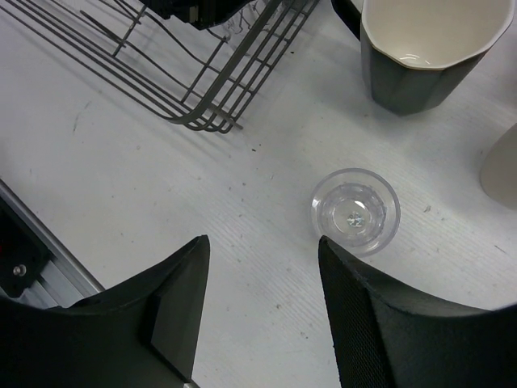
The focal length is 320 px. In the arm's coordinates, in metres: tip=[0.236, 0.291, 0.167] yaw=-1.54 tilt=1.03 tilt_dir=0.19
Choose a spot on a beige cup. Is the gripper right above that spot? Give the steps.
Beige cup: at (502, 158)
Going straight down, the gripper lands at: (307, 239)
Error right in the image: about 0.165 m
Error up in the image: about 0.066 m
Image right, in the arm's axes = (cos(yaw), sin(yaw)) = (cos(-1.54), sin(-1.54)) = (0.031, -1.000)
Image up, in the arm's axes = (-sin(yaw), cos(yaw)) = (1.000, 0.031)
Move = error right * image right + error up * image up = 0.165 * (0.031, -1.000) + 0.066 * (1.000, 0.031) = (0.071, -0.163) m
New position = tip + move = (0.236, 0.291) + (0.071, -0.163) = (0.307, 0.128) m
Distance to move = sqrt(0.071^2 + (-0.163)^2) = 0.178 m
Lined up (within 0.02 m)? 0.178 >= 0.02, so no
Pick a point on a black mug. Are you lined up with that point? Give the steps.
Black mug: at (428, 48)
Going straight down, the gripper lands at: (307, 239)
Error right in the image: about 0.092 m
Error up in the image: about 0.116 m
Image right, in the arm's axes = (cos(yaw), sin(yaw)) = (cos(-1.54), sin(-1.54)) = (0.031, -1.000)
Image up, in the arm's axes = (-sin(yaw), cos(yaw)) = (1.000, 0.031)
Move = error right * image right + error up * image up = 0.092 * (0.031, -1.000) + 0.116 * (1.000, 0.031) = (0.119, -0.088) m
New position = tip + move = (0.236, 0.291) + (0.119, -0.088) = (0.355, 0.203) m
Distance to move = sqrt(0.119^2 + (-0.088)^2) = 0.148 m
Lined up (within 0.02 m)? 0.148 >= 0.02, so no
